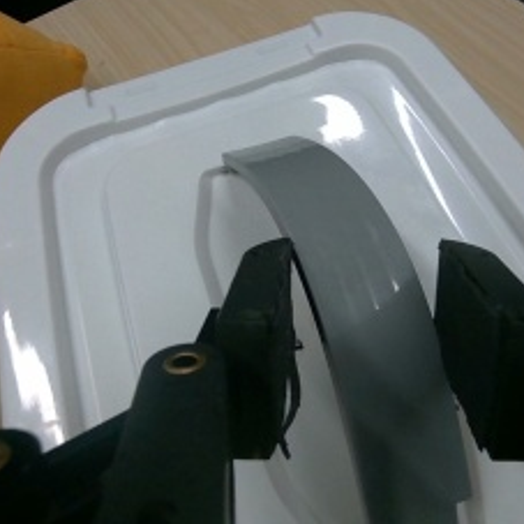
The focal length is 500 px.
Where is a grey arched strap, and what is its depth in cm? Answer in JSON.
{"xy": [372, 310], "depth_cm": 9.6}
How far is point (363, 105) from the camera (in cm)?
24.9
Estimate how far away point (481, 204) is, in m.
0.224
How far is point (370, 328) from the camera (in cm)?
9.5
